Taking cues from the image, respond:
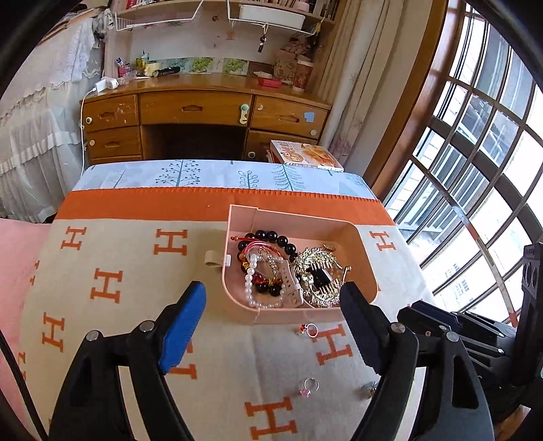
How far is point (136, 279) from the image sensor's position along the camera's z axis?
8.16 inches

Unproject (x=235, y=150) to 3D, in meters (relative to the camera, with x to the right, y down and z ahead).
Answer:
(-0.210, -0.479, 1.180)

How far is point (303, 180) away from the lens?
41.2cm

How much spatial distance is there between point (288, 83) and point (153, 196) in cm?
104.8

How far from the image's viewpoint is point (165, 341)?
0.211ft

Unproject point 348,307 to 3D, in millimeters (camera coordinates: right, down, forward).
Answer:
(40, 40, 98)

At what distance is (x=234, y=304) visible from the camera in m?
0.18

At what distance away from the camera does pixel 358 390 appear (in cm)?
16.8

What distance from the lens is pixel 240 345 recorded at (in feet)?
0.62

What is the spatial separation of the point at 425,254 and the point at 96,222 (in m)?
0.97

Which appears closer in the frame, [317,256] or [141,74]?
[317,256]

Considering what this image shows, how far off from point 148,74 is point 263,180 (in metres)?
1.07

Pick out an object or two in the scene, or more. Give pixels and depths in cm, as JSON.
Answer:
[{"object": "blanket", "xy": [130, 313], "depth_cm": 17.9}, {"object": "pink tray", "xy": [368, 264], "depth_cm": 24.1}]

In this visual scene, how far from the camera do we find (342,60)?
632mm

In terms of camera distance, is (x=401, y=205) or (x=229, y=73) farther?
(x=229, y=73)

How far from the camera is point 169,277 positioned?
0.727 ft

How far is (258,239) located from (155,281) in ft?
0.46

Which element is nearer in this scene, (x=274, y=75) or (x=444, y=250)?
(x=444, y=250)
